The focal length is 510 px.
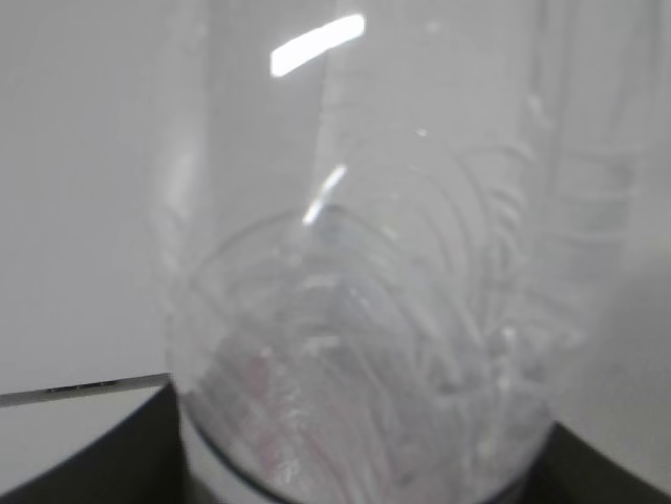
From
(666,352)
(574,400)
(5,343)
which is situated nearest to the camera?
(666,352)

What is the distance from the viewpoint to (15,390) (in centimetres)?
31.7

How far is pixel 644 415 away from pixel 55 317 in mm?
324

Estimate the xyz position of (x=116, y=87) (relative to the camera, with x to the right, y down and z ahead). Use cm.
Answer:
(-14.6, -9.8, 34.6)

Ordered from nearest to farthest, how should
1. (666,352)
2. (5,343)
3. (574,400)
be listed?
(666,352), (574,400), (5,343)

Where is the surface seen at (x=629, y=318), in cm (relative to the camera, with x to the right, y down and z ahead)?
(12.9, 3.7, 22.8)

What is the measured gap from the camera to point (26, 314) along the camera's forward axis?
1.051 feet

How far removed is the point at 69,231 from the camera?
1.083 ft

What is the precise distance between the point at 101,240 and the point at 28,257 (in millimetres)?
42

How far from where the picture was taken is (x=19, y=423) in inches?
12.41

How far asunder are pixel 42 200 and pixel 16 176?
0.021 metres

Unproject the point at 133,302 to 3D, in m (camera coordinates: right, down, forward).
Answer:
(-0.132, 0.044, 0.338)

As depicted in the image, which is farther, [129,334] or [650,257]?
[129,334]

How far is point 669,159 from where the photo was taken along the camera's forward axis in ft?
0.692

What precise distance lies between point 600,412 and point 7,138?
1.211 ft

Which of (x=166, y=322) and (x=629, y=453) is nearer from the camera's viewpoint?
(x=629, y=453)

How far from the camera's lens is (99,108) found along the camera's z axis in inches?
13.46

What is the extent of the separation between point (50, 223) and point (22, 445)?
0.446 ft

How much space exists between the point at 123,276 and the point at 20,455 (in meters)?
0.121

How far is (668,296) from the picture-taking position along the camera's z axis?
21.0 centimetres

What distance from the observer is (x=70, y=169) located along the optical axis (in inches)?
13.11

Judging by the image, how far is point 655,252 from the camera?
21.7 centimetres

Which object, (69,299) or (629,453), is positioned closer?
(629,453)
